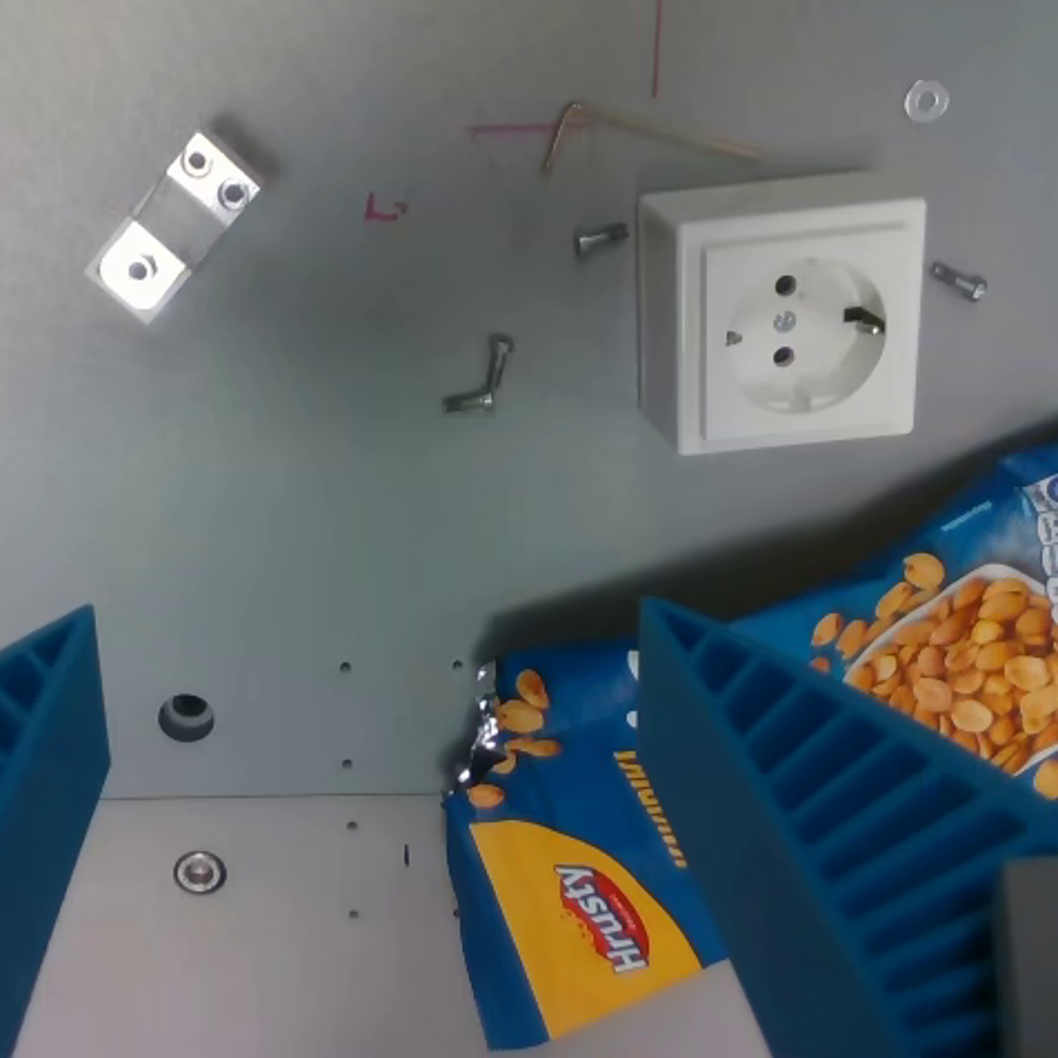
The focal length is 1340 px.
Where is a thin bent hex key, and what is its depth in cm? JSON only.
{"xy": [714, 143], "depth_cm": 39.0}
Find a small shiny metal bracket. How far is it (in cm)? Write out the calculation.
Location: (174, 227)
Edges: (114, 299), (234, 153)
Apparent size = sqrt((234 - 114)^2 + (299 - 153)^2) = 189 px
Real size ≈ 5.4 cm
Distance from the camera = focal length * real size / apparent size = 1340 * 5.4 / 189 = 38.3 cm
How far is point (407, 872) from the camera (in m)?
0.494
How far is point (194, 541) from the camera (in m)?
0.440
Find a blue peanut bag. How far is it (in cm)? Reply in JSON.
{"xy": [630, 879], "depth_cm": 44.1}
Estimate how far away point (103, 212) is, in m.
0.395
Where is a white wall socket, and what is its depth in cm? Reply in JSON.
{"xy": [785, 318], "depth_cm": 36.7}
